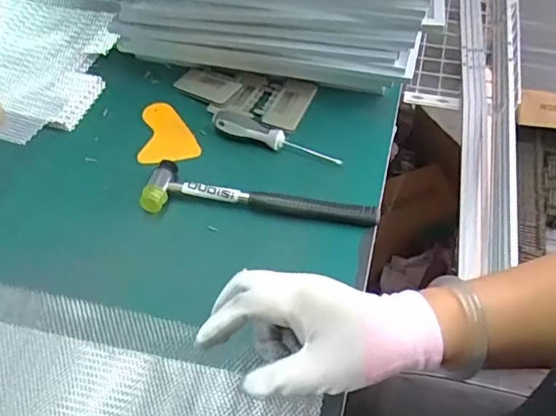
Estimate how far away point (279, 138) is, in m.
0.604
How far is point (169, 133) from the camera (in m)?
0.643
